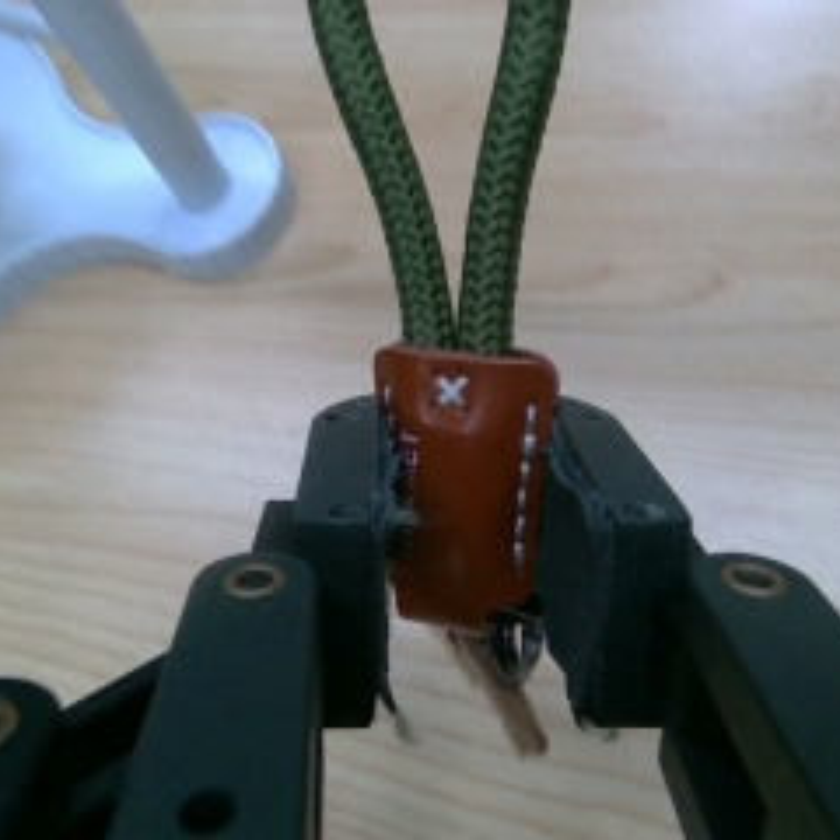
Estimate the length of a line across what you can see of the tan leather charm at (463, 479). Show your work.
True size ≈ 3.3 cm
Edge pixels: (459, 627), (467, 355)
Size in the image = √((467 - 459)² + (627 - 355)²) = 272 px
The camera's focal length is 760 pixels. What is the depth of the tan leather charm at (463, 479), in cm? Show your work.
Distance = focal length × true size / size in the image = 760 × 3.3 / 272 = 9.2 cm
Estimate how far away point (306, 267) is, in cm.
25.8
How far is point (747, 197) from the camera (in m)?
0.233
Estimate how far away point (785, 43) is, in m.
0.250
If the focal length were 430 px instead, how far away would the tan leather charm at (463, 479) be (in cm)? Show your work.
Distance = focal length × true size / size in the image = 430 × 3.3 / 272 = 5.2 cm
